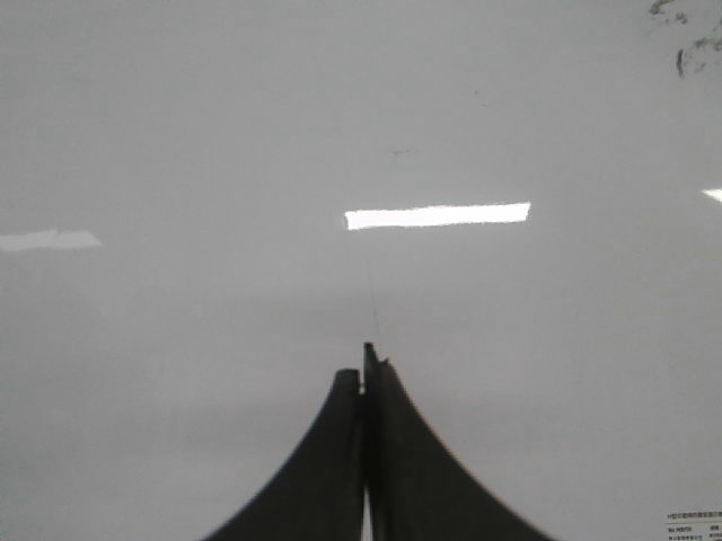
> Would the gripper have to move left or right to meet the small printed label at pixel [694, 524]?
right
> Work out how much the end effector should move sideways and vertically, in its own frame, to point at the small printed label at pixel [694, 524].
right by 16.6 centimetres and down by 15.5 centimetres
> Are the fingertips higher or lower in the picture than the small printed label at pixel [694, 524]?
higher
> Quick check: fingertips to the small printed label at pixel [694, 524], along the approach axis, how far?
12.0 centimetres
